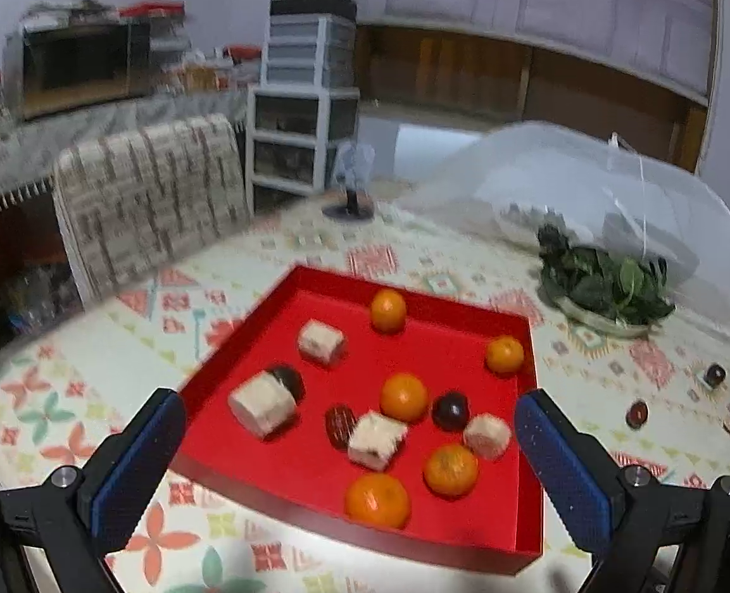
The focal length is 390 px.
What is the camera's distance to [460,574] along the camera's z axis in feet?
0.580

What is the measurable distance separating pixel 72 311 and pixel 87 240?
22.4 cm

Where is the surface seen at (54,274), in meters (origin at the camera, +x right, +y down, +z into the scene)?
(-1.102, -0.062, 1.057)

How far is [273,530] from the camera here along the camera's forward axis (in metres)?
0.191

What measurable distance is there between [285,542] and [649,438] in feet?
1.021

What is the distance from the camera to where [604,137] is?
1.286 m

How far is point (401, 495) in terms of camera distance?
0.193 meters

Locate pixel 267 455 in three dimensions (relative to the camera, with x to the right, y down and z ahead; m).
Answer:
(-0.062, 0.105, 0.233)

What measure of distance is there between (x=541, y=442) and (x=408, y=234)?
0.499 meters

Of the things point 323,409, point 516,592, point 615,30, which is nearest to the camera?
point 516,592

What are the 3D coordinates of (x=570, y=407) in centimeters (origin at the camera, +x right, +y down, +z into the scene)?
(18.1, 9.9, 29.9)

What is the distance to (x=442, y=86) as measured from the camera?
5.014 ft

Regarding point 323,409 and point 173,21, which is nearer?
point 323,409

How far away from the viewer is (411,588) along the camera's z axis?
169 mm

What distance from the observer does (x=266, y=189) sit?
1.670 meters

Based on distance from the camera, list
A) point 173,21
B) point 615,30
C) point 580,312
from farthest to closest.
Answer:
point 173,21 → point 615,30 → point 580,312

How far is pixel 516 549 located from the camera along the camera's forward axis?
0.185m

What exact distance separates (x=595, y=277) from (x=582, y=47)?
4.114 feet

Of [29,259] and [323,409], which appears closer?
[323,409]

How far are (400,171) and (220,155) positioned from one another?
1.749 ft

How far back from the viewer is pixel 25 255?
0.969m

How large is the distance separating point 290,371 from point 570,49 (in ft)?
4.956

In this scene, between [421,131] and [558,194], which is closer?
[558,194]
